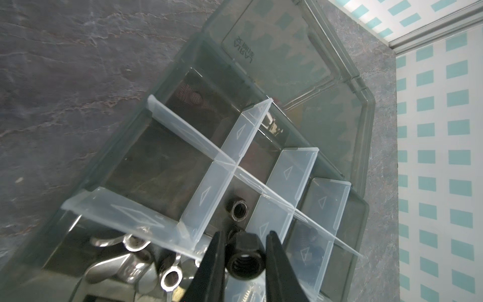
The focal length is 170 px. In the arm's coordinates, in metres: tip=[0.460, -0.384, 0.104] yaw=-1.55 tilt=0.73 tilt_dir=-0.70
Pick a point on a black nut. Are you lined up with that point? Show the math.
Black nut: pixel (245, 250)
Where the gripper would land if lowered straight down: (243, 243)
Offset right in the picture: about -0.001 m
Offset up in the picture: about 0.000 m
Picture right, in the arm's axes = (cos(yaw), sin(yaw)) = (cos(-1.55), sin(-1.55)) = (0.021, -1.000)
Picture up, in the arm's axes = (-sin(yaw), cos(yaw)) = (1.000, 0.021)
Move = offset right * picture right + offset up * picture up = -0.001 * (0.021, -1.000) + 0.000 * (1.000, 0.021) = (0.000, 0.001) m
Target = tip + move = (0.460, -0.384) + (0.000, 0.001) = (0.460, -0.383) m
Length of the move = sqrt(0.000^2 + 0.001^2) = 0.001 m
Lined up (within 0.02 m)? 0.001 < 0.02, so yes
